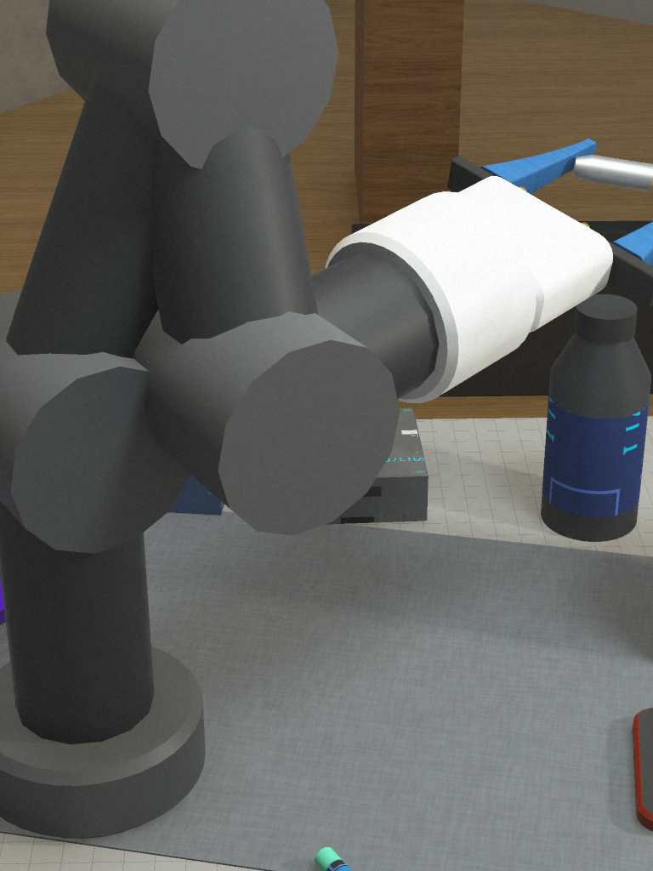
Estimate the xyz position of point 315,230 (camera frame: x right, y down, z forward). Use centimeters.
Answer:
(-1.9, -36.9, 304.2)

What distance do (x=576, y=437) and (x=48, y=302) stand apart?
13.18 inches

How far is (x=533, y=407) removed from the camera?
245.3 centimetres

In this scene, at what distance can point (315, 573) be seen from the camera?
2.769 ft

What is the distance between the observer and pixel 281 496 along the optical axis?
0.586 m

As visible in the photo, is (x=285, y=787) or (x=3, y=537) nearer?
(x=3, y=537)

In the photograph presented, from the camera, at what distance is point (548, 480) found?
871mm

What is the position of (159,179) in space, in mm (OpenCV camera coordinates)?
(-58, -89, 582)

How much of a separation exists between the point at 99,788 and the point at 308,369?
0.669 ft

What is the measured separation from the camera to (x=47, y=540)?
0.606 m

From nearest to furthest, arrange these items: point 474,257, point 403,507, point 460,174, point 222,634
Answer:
1. point 474,257
2. point 460,174
3. point 222,634
4. point 403,507

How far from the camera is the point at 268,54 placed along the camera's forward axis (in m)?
0.572

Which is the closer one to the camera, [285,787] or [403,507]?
[285,787]

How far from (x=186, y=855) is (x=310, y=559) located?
0.218m

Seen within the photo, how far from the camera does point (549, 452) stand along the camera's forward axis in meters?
0.864

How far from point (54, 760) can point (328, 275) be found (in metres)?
0.221

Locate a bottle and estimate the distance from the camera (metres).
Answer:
(596,424), 0.837 metres

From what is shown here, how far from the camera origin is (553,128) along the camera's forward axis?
3.522m
